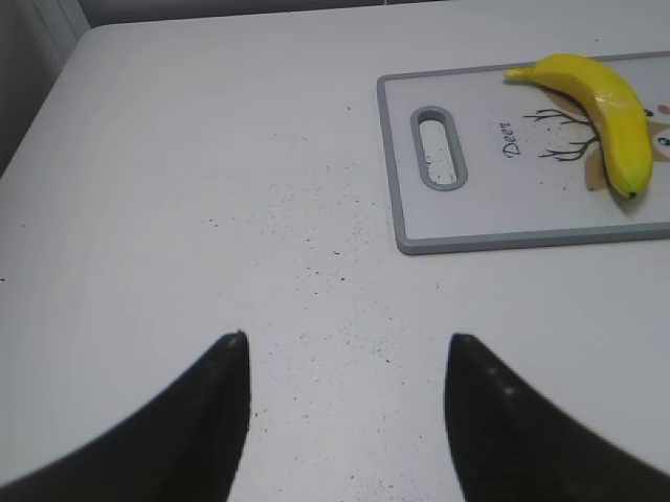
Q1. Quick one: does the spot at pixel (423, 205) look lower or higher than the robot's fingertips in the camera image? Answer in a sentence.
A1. The spot at pixel (423, 205) is higher in the camera image.

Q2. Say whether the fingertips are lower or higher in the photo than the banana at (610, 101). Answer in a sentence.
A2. The fingertips are lower in the photo.

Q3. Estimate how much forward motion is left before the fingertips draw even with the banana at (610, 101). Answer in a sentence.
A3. The approach depth from the fingertips to the banana at (610, 101) is about 34.3 cm.

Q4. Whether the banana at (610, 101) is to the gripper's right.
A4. yep

